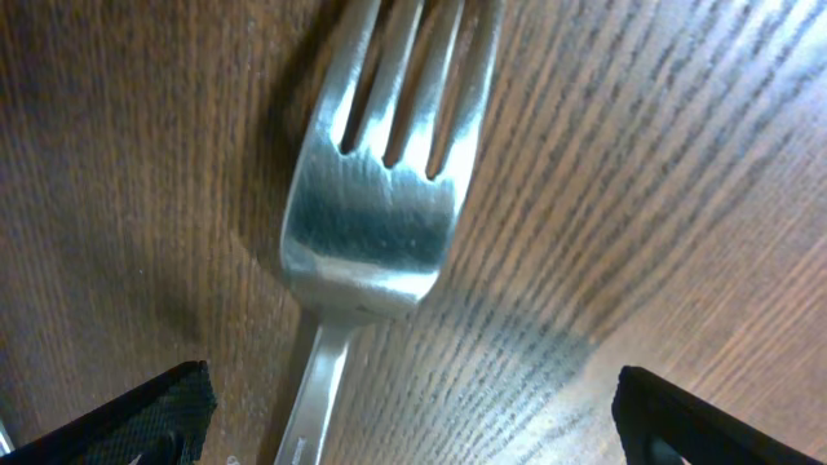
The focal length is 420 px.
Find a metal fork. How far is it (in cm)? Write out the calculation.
Pixel: (371, 215)
Edges: (288, 204), (447, 248)
Apparent size = √((447 - 288)² + (248 - 204)²) = 165 px
Actual size ≈ 3.1 cm
Distance from the camera = focal length · actual size / apparent size = 420 · 3.1 / 165 = 7.9 cm
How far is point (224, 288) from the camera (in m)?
0.092
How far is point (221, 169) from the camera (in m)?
0.078
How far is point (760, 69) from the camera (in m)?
0.070
